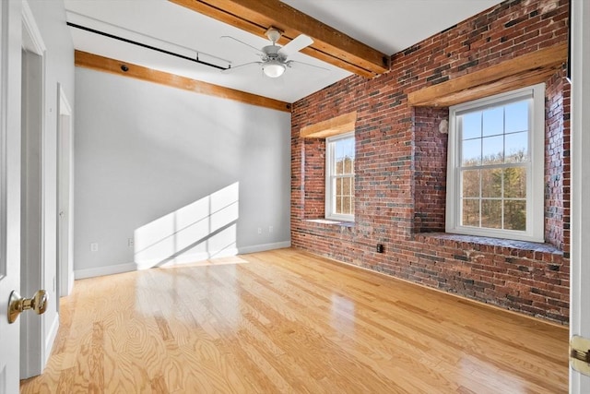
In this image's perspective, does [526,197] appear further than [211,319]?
Yes

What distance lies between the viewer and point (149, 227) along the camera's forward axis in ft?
13.7

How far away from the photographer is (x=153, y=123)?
4.20 meters

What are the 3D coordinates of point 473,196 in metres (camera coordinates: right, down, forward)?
(2.20, -0.01, 3.49)

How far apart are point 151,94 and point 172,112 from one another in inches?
14.1

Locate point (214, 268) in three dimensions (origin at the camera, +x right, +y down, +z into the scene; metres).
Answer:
(-1.19, 1.06, 4.16)

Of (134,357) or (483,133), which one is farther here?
(483,133)

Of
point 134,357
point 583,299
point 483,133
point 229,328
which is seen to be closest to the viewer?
point 583,299

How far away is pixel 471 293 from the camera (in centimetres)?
301

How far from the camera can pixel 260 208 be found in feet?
17.7

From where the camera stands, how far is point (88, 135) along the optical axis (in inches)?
146

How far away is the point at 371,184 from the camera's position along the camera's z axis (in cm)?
415

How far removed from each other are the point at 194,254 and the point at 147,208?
1.03 meters

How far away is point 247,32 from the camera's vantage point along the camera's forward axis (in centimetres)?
320

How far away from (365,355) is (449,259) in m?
1.77

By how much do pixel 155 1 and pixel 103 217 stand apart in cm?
271

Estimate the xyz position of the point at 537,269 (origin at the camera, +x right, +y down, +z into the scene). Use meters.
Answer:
(2.19, 0.66, 2.56)

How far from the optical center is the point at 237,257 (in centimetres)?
484

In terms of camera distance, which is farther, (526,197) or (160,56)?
(160,56)

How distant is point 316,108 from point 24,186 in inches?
167

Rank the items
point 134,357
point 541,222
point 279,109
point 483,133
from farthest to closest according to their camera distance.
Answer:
point 279,109 > point 483,133 > point 541,222 > point 134,357

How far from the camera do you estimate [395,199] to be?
3787mm

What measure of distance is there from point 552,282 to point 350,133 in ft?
11.3
